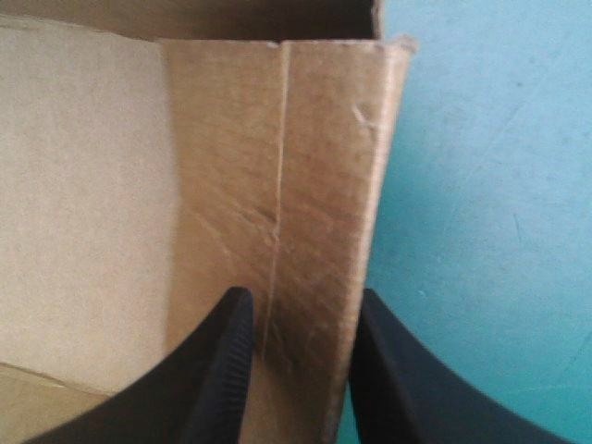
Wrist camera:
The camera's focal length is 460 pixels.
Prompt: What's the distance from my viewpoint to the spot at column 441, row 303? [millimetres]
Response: 200 millimetres, roughly.

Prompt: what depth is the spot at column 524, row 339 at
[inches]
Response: It's 7.7 inches away.

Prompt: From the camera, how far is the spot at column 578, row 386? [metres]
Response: Looks like 0.195 metres.

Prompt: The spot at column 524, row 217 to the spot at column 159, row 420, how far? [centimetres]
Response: Approximately 16.9 centimetres.

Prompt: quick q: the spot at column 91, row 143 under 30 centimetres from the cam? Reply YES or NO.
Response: YES

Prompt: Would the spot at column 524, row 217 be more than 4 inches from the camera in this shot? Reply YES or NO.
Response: YES

